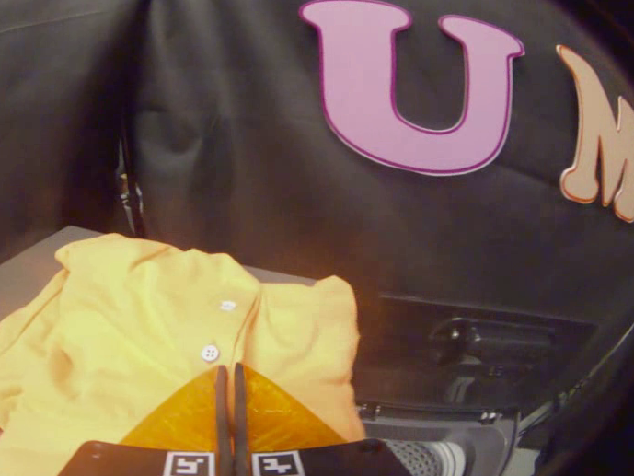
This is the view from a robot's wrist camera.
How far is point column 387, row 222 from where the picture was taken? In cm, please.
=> Around 47.9 centimetres.
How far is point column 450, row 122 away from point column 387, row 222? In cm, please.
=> Around 20.6 centimetres.
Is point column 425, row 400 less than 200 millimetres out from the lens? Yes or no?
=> No.
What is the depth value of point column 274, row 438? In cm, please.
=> Around 7.6 centimetres.
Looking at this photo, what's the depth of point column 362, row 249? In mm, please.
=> Around 514 millimetres.
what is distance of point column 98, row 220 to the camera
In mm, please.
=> Around 393 millimetres.
